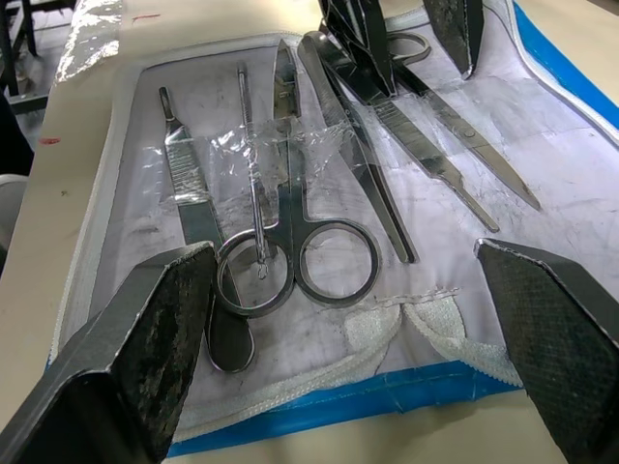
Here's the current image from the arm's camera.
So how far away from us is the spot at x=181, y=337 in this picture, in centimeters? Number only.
7.8
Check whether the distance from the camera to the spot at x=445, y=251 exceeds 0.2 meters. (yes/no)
no
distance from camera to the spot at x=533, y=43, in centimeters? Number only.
16.2
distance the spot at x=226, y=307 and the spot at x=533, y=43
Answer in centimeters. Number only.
16.8
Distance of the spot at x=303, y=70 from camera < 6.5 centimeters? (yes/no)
no
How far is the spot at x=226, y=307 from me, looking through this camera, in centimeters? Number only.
9.6
